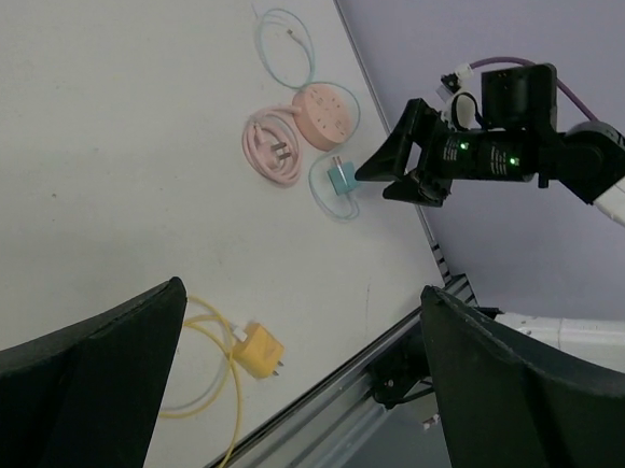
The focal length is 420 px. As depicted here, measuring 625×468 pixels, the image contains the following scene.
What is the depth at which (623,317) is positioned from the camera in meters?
0.699

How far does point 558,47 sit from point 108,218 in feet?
2.330

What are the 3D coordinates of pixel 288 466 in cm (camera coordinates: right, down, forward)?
(-2.6, 25.3, 45.1)

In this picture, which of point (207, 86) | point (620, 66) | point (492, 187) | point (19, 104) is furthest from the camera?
point (492, 187)

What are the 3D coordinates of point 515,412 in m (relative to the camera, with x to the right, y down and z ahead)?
(0.038, 0.033, 0.076)

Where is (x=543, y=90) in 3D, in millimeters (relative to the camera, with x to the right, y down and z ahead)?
(227, -140, 409)

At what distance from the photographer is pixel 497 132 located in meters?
0.454

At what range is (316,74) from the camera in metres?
0.707

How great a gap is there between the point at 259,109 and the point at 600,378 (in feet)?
1.855

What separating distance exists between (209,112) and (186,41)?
0.316 feet

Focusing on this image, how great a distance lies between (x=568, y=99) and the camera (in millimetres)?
679

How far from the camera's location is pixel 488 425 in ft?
0.289

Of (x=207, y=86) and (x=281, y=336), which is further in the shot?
(x=207, y=86)

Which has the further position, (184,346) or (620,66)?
(620,66)

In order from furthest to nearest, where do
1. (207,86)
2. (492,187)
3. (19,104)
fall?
(492,187), (207,86), (19,104)

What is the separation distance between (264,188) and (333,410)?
29.4 centimetres

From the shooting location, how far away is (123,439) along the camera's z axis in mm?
104

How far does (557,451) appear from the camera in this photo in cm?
6.3

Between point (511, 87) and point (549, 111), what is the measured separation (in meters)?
0.043

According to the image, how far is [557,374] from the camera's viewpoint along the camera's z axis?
0.235 ft

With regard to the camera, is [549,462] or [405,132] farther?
[405,132]

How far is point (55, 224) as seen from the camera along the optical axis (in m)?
0.365

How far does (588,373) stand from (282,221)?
49.1 cm
